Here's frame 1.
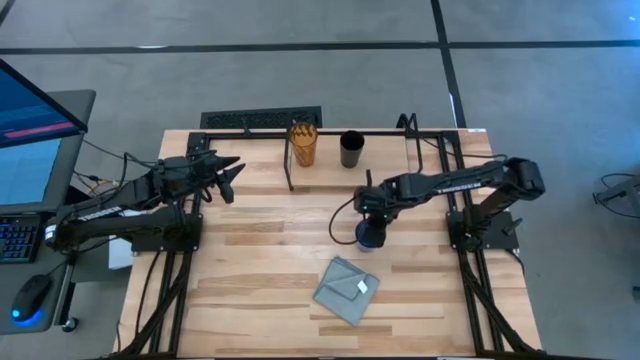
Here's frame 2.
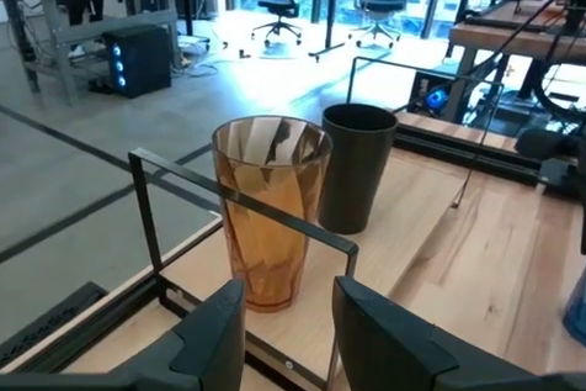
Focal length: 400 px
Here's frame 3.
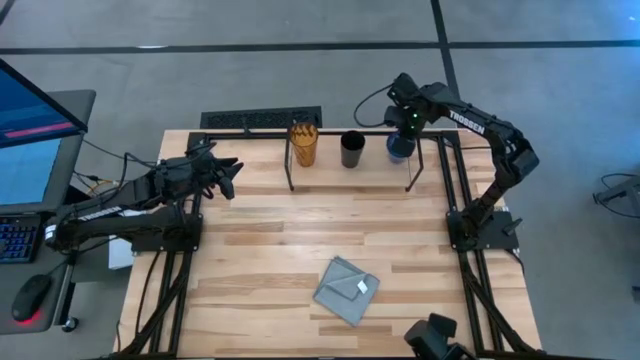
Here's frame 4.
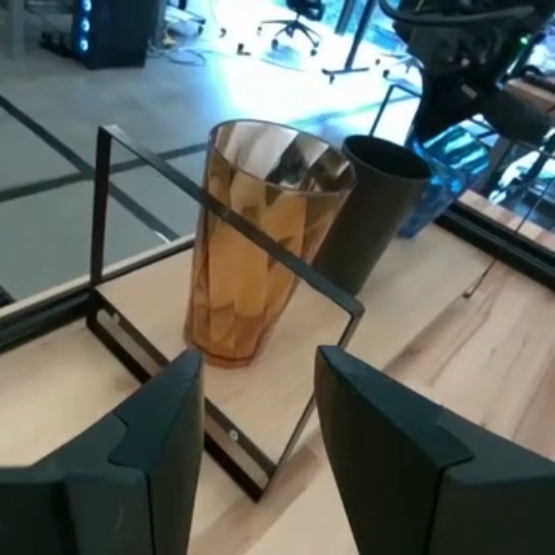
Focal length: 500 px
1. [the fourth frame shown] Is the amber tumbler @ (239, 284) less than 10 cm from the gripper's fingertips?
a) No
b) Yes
a) No
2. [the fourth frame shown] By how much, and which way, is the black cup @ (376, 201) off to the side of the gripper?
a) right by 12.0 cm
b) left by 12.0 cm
a) right by 12.0 cm
